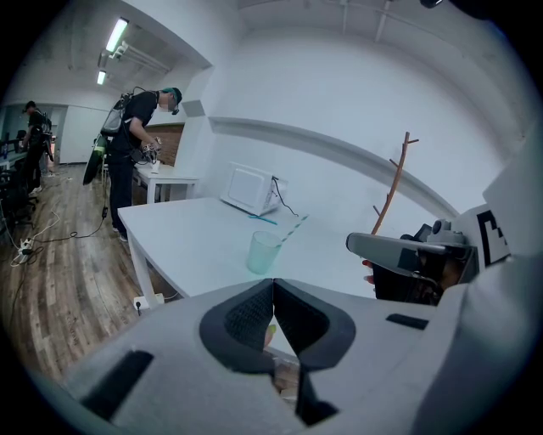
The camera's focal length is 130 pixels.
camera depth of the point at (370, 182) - 95 cm
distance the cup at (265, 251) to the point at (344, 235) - 100 cm
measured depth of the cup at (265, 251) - 29 cm
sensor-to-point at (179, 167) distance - 139 cm
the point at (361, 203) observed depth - 101 cm
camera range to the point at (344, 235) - 103 cm
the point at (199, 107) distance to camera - 107 cm
